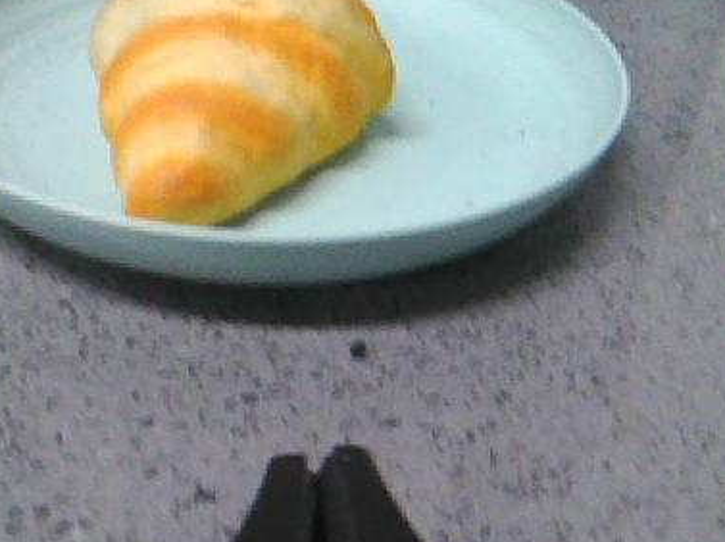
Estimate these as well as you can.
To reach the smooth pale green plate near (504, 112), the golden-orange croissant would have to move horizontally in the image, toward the right.
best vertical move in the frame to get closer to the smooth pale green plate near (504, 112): up
